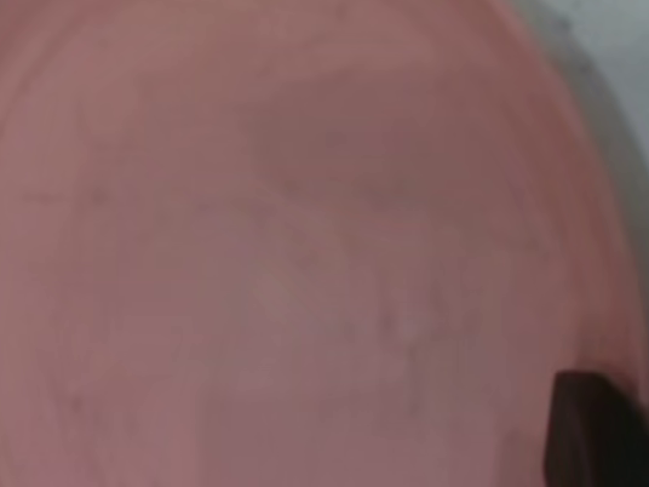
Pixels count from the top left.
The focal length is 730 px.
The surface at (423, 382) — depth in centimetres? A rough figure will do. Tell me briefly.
Roughly 14 cm from the viewpoint.
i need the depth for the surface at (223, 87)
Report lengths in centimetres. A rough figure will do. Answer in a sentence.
It's about 16 cm away.
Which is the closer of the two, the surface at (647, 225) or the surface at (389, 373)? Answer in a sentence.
It's the surface at (647, 225).
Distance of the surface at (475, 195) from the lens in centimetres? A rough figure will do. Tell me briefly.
Depth: 14 cm.
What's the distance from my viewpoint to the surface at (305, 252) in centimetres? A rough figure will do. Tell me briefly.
Depth: 15 cm.
